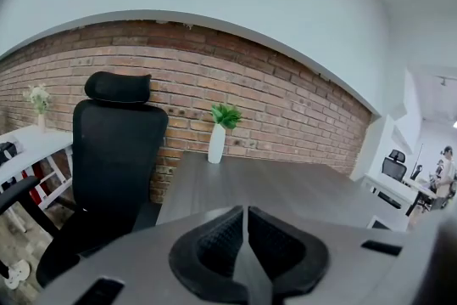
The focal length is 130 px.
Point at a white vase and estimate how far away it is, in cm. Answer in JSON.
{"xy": [219, 133], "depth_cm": 60.4}
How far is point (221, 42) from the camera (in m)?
0.59
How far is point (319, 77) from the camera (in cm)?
80.1
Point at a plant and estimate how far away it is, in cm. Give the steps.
Pixel: (225, 115)
Endpoints: (212, 113), (240, 120)
Size in pixels = √((240 − 212)² + (120 − 113)²) = 29 px
Real size ≈ 13.3 cm
Depth = focal length × real size / size in pixels = 130 × 13.3 / 29 = 59.6 cm
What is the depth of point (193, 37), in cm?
54.1
